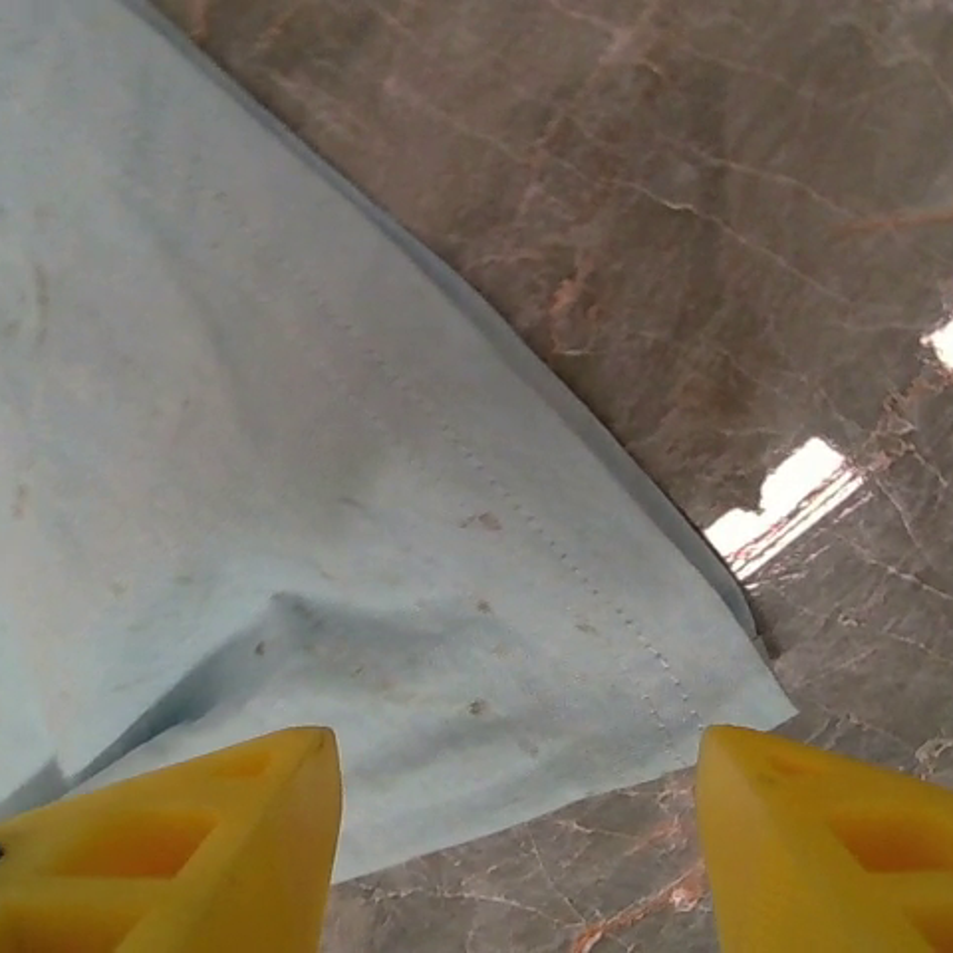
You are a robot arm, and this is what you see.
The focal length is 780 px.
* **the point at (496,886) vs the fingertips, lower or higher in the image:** lower
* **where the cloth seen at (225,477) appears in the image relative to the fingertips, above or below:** above
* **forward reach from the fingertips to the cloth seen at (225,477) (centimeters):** 5
